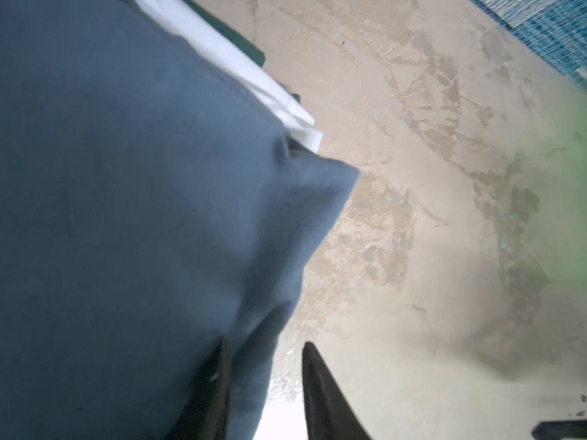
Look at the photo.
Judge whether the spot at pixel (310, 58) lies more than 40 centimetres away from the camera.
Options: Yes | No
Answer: No
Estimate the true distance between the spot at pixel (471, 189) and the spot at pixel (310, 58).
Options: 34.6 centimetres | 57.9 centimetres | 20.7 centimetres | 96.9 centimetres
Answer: 20.7 centimetres
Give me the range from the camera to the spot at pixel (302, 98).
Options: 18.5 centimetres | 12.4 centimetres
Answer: 18.5 centimetres
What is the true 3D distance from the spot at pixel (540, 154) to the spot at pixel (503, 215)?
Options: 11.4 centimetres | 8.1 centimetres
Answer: 11.4 centimetres
